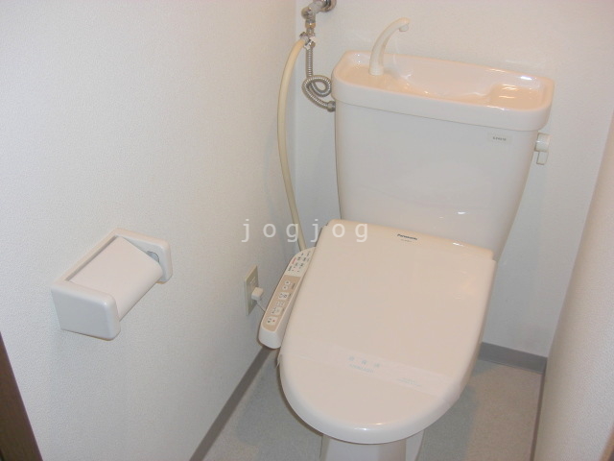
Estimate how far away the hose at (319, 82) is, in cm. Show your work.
Opposite edges: (311, 42), (323, 109)
True size ≈ 16.5 cm
Apparent size = √((323 − 311)² + (109 − 42)²) = 68 px
Focal length ≈ 670 px
Distance from the camera = focal length × true size ÷ apparent size = 670 × 16.5 ÷ 68 = 162.6 cm
